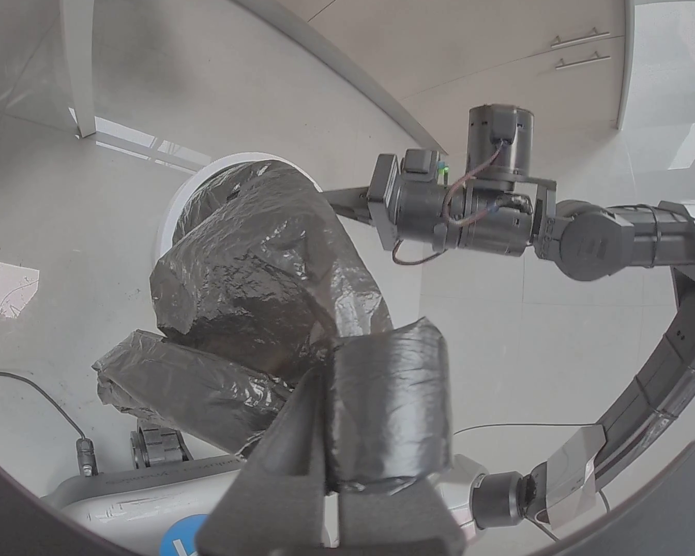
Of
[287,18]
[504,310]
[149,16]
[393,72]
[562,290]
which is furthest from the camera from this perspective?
[504,310]

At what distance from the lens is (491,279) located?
2.945 ft

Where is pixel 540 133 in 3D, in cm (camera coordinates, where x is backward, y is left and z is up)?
(-74.2, -69.3, 47.6)

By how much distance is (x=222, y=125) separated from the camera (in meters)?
0.45

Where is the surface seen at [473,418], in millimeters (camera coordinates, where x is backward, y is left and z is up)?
(-889, -457, -519)

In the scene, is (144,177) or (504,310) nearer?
(144,177)

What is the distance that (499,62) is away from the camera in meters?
0.49

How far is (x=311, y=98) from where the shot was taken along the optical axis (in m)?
0.61

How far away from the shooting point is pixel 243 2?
1.343ft

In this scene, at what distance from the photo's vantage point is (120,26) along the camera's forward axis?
0.25m

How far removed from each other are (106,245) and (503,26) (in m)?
0.89

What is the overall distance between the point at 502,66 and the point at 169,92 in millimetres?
782

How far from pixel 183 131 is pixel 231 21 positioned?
32.2 cm

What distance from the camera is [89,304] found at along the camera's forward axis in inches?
12.36

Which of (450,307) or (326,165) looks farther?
(450,307)

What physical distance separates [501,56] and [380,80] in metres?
0.34

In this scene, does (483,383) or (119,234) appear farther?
(483,383)

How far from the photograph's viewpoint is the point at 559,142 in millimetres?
722

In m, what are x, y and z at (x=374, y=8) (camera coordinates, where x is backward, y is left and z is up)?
(-0.395, -0.071, 0.566)

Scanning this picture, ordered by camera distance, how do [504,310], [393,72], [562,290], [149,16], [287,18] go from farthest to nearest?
[504,310]
[562,290]
[393,72]
[287,18]
[149,16]

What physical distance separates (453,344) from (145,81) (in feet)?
3.84

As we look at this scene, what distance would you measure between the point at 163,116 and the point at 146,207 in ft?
0.58

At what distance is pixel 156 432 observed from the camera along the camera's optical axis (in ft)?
1.07
